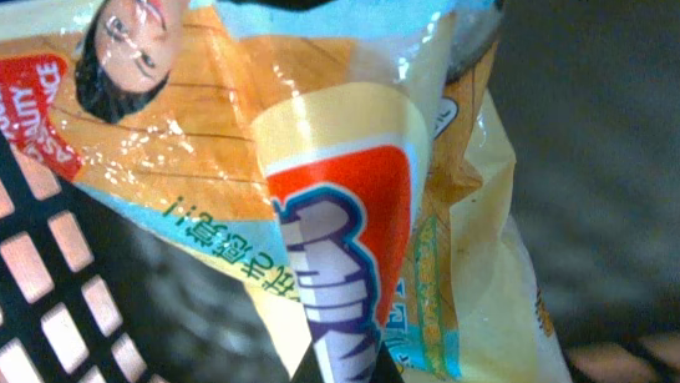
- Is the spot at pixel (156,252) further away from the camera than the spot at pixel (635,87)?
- Yes.
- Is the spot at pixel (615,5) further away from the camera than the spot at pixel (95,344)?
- No.
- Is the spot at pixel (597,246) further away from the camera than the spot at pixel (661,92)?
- Yes.
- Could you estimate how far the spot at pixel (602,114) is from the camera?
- 17.1 centimeters.
